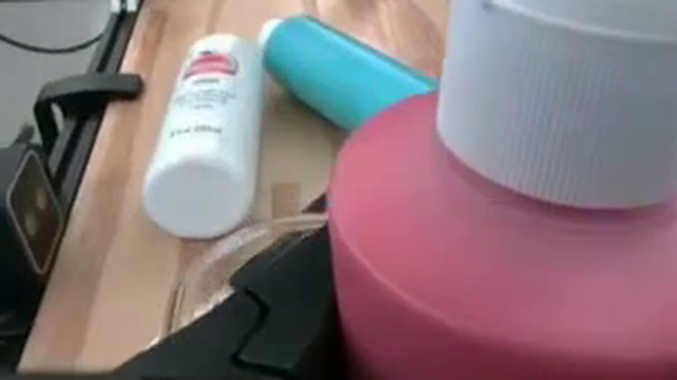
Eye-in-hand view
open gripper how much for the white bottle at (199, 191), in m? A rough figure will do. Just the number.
0.05
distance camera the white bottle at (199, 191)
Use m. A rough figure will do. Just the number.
0.33
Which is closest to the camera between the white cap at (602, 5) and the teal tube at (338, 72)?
white cap
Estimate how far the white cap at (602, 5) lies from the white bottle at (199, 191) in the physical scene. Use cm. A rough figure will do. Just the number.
30
